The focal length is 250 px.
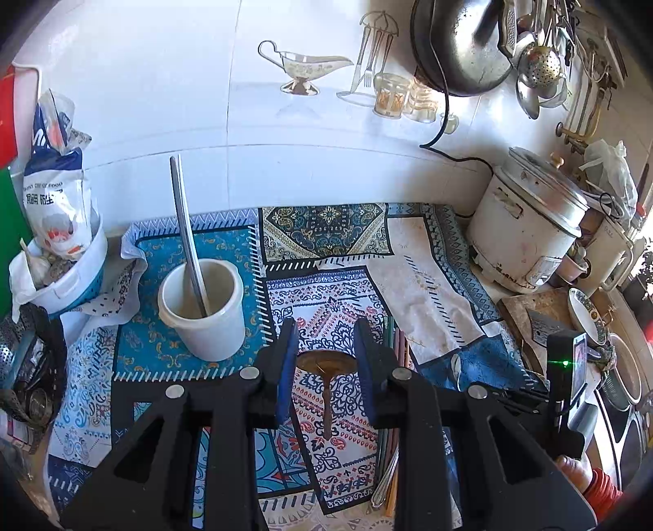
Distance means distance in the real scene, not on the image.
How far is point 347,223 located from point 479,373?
34.9 centimetres

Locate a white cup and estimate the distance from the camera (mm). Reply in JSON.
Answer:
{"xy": [212, 335], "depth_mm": 222}

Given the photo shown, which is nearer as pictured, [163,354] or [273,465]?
[273,465]

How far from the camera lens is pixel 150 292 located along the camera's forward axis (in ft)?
1.026

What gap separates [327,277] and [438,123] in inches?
13.72

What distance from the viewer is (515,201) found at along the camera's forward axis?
14.52 inches

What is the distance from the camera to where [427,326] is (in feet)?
1.173

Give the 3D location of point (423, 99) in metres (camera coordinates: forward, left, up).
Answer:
(0.339, -0.165, 0.280)

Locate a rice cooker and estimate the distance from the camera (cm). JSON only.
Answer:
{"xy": [526, 224], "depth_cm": 36.0}

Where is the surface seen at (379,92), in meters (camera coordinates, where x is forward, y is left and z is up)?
(0.319, -0.082, 0.266)

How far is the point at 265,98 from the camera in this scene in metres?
0.285

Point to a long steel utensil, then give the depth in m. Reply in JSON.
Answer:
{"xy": [185, 228], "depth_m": 0.240}

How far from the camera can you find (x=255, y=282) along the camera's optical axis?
1.216 ft

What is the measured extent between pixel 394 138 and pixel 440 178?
0.159 meters

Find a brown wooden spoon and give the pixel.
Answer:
(325, 363)

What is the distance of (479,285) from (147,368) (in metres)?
0.598

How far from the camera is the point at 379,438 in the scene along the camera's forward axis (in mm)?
229

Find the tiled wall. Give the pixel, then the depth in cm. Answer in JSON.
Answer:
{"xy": [163, 102], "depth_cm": 23.4}

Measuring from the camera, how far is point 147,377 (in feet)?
0.741

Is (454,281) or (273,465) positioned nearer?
(273,465)

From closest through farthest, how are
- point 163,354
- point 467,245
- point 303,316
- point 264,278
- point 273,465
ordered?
point 273,465 → point 163,354 → point 303,316 → point 264,278 → point 467,245

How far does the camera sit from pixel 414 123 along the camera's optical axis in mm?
370
